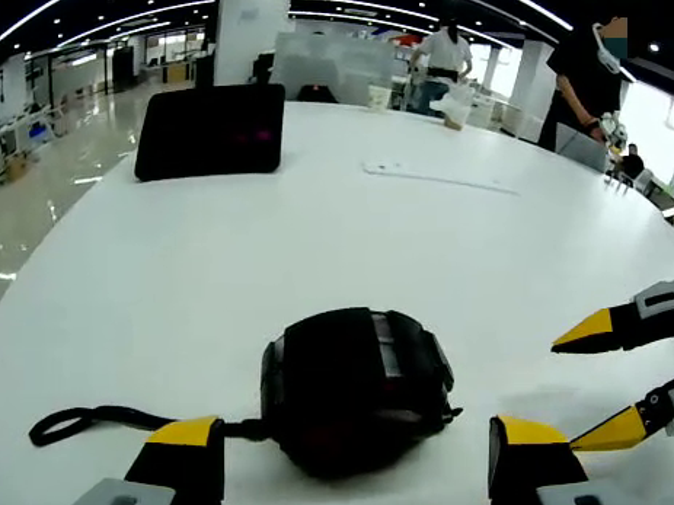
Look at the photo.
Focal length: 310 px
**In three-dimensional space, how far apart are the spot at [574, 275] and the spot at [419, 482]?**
About 340 millimetres apart.

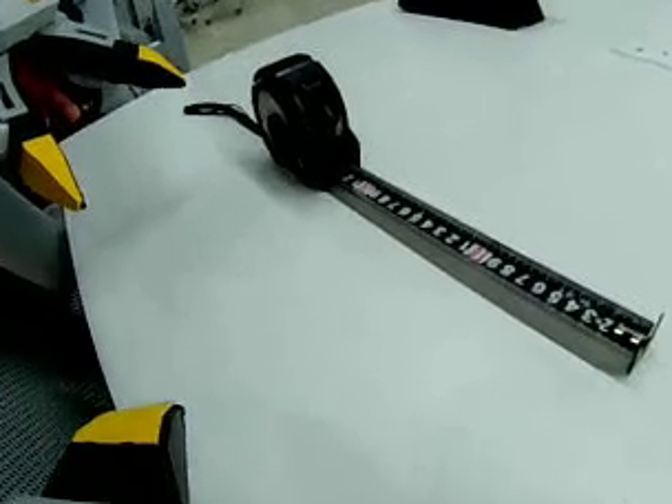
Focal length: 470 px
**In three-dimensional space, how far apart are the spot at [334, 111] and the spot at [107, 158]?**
About 290 millimetres apart.

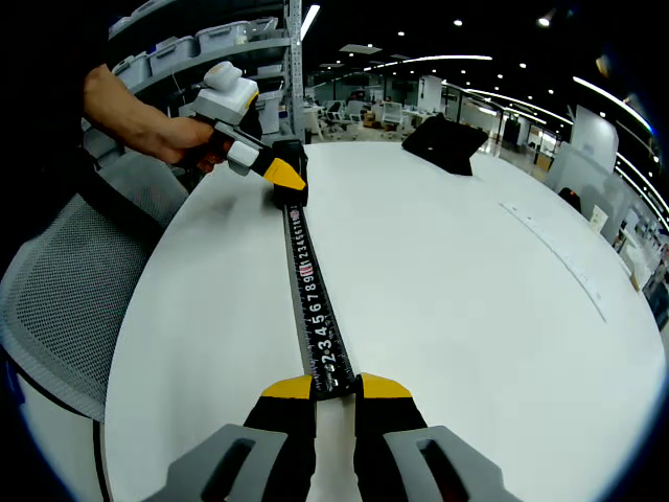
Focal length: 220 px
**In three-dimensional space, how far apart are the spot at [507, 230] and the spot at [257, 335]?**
About 344 millimetres apart.

